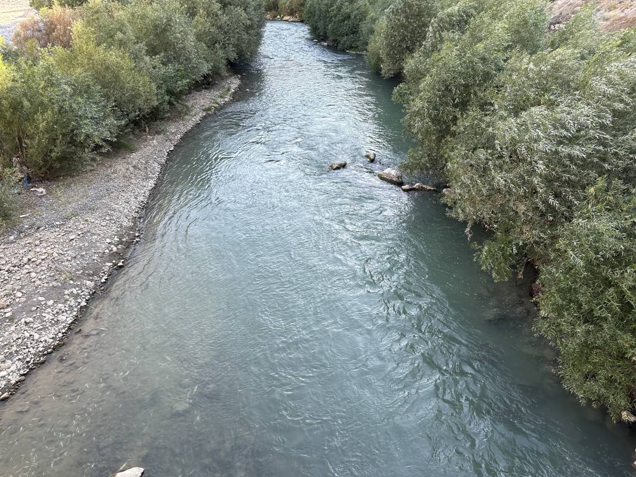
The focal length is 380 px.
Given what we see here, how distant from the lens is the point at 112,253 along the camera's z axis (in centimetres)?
2178

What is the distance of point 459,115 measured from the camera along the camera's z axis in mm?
22219

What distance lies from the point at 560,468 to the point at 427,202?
56.0 feet

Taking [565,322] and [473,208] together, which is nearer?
[565,322]

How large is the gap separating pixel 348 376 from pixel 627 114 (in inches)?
596

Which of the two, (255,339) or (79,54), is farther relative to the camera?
(79,54)

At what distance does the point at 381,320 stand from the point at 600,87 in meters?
13.1

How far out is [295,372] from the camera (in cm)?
1579

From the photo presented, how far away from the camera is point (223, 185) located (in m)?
28.9

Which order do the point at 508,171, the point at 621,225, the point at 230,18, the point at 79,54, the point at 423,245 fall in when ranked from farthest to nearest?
the point at 230,18
the point at 79,54
the point at 423,245
the point at 508,171
the point at 621,225

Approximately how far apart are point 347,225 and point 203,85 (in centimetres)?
3250

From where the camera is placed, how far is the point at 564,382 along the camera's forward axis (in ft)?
45.8

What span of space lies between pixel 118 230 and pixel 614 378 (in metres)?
25.1

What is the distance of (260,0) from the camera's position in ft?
201

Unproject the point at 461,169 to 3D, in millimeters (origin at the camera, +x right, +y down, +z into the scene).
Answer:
(7354, -3532, 19469)

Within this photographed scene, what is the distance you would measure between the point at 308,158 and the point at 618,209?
75.3ft

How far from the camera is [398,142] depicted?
3441 cm

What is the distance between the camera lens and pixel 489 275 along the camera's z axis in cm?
2023

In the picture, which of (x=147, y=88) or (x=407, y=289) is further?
(x=147, y=88)

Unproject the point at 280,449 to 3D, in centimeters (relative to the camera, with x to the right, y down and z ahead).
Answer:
(-132, 736, 1325)

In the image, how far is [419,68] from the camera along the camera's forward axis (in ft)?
94.9

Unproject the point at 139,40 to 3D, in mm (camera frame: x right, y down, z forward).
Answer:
(-17391, -19214, 37000)

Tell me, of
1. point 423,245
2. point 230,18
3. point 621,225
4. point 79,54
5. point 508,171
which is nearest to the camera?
point 621,225
